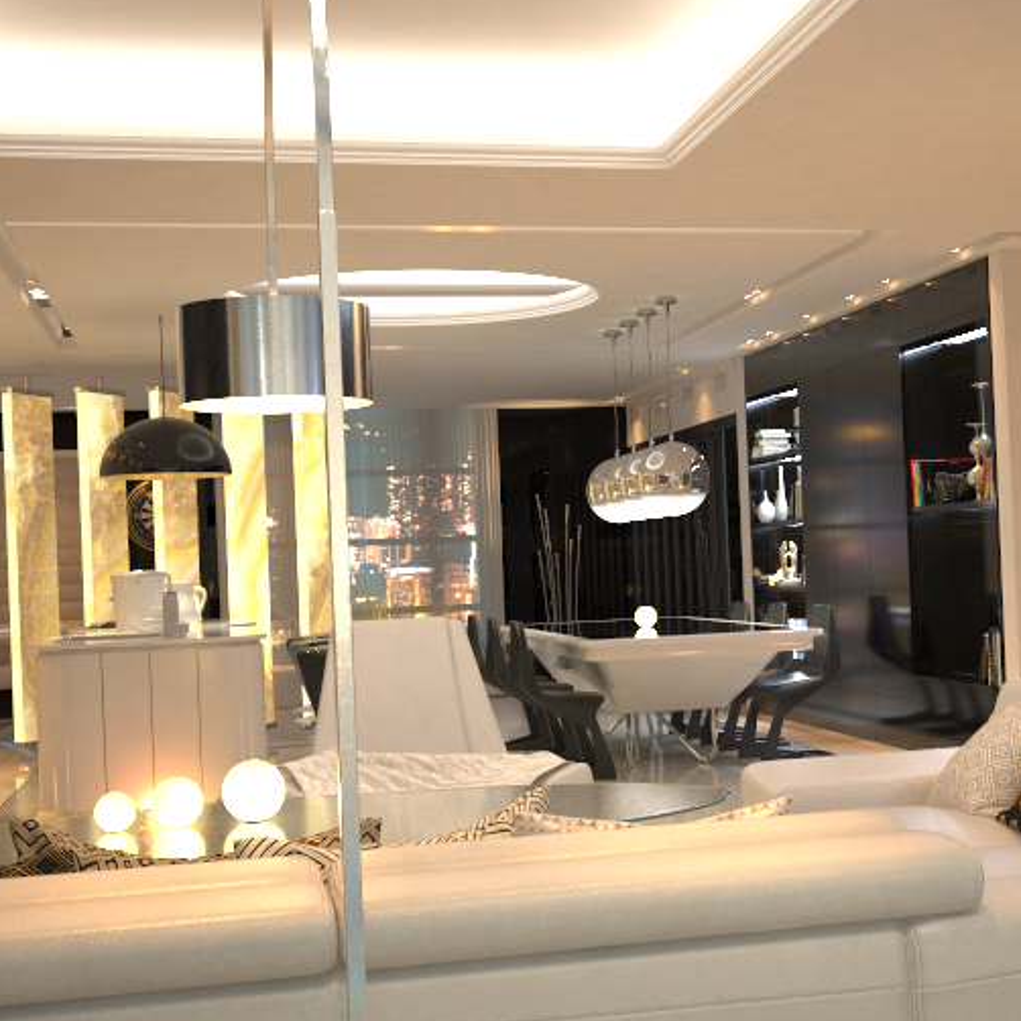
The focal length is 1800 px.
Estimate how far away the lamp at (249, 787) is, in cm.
425.5
